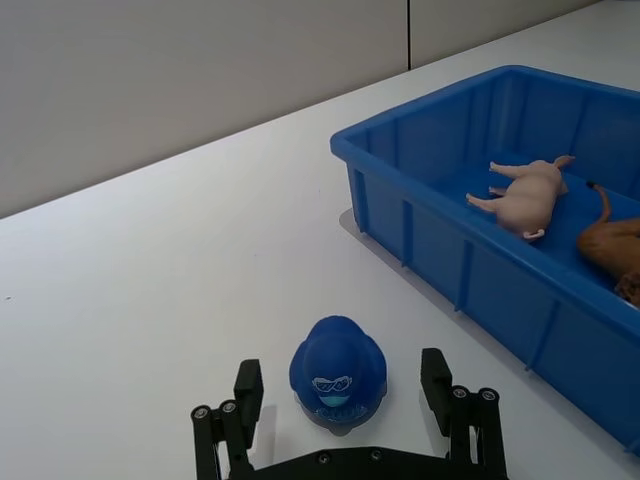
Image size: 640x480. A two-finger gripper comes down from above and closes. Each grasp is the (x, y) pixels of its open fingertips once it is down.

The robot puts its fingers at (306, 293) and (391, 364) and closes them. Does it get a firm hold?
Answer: No

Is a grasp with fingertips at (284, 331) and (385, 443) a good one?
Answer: Yes

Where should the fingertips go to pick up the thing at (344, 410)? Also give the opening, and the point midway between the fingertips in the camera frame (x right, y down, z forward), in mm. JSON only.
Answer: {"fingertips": [[295, 333], [385, 425]], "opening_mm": 62, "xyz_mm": [6, 64, 179]}

